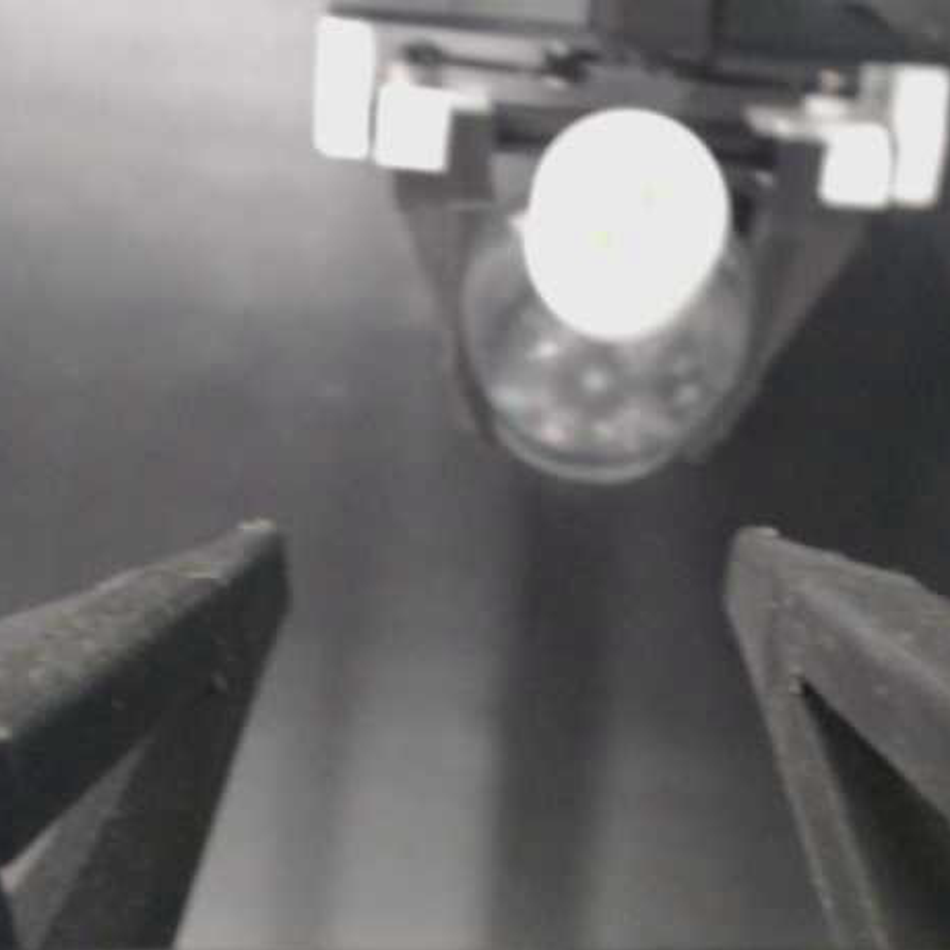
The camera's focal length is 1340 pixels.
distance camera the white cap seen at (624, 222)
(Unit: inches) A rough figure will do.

9 inches

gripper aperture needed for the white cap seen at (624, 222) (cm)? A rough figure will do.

4 centimetres

